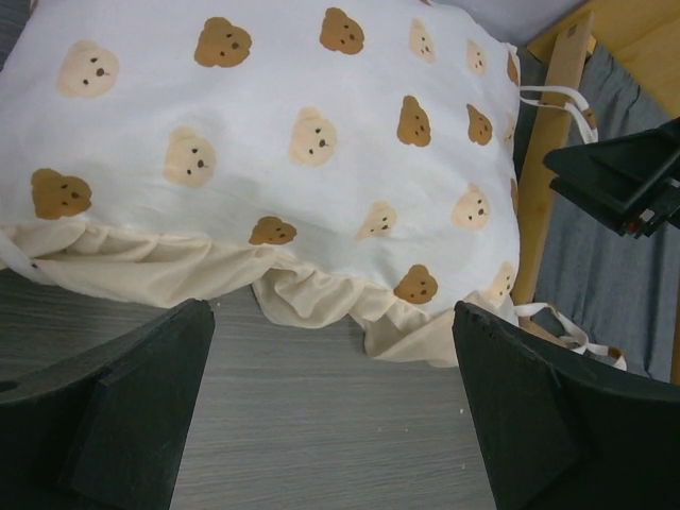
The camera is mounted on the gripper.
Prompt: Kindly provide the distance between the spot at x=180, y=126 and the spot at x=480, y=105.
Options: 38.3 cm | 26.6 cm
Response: 26.6 cm

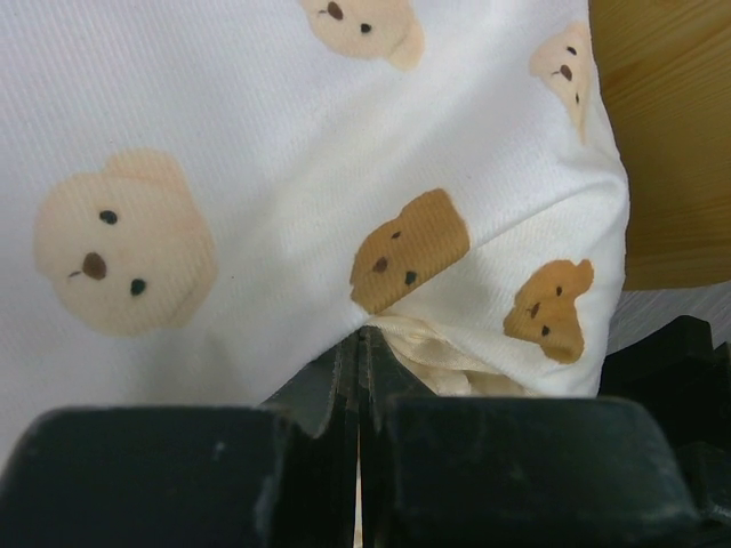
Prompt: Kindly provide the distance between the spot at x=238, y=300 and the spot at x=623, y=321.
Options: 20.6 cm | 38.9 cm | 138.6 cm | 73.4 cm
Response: 38.9 cm

